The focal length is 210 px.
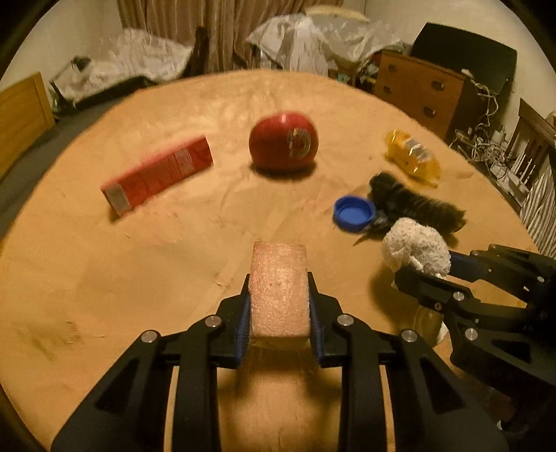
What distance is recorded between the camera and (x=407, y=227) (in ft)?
0.390

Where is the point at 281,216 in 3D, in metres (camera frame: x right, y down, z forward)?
(0.001, -0.011, 0.188)

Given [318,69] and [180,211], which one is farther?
[318,69]

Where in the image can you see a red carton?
[158, 174]

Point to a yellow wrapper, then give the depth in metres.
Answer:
[411,156], 0.243 metres

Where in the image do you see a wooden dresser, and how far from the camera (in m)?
(420, 90), 0.861 m

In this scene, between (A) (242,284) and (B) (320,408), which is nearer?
(B) (320,408)

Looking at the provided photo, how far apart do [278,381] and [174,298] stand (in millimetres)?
90

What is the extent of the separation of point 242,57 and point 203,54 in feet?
1.335

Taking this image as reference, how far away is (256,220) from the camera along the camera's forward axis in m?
0.183

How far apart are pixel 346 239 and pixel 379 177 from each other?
2.92 inches

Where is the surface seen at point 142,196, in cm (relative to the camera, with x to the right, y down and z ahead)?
(-14.3, -3.3, 18.5)

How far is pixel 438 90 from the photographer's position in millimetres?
739

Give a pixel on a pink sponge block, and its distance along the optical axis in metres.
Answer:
(279,292), 0.084 metres

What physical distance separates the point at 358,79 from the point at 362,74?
0.224 ft

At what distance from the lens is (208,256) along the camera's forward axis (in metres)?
0.156

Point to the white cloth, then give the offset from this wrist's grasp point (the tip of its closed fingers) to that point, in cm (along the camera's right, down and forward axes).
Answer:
[415,248], offset (8.2, -2.3, -2.0)

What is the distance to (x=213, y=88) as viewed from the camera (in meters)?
0.615

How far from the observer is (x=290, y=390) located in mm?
100

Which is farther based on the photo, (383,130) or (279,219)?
(383,130)

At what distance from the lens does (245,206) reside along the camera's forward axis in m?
0.194

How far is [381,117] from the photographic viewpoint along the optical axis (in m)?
0.457

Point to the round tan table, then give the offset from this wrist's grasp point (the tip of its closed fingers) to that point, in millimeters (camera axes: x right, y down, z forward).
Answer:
(139, 271), offset (-115, 0, 12)
